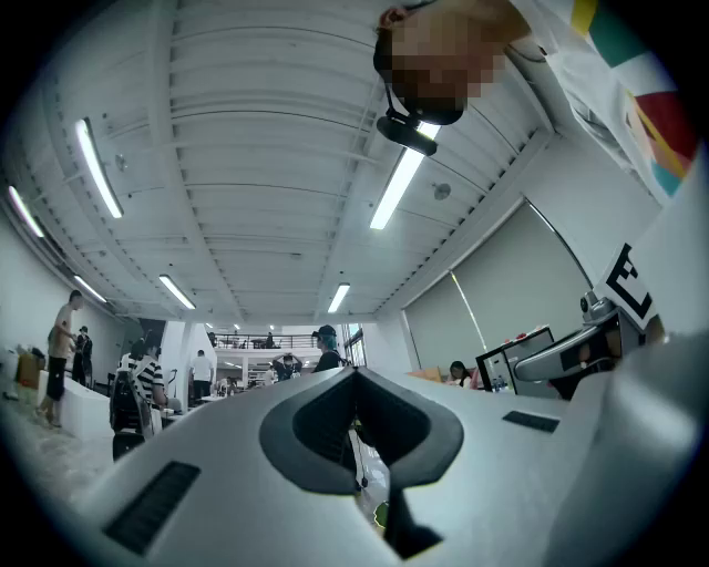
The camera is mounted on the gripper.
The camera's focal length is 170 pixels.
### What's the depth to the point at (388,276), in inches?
around 138.2 in

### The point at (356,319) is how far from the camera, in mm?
around 4750 mm

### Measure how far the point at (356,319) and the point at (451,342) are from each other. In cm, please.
around 259.1 cm

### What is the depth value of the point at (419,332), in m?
around 3.733 m

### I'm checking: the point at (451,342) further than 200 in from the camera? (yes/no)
no

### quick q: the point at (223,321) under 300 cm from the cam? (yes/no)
no

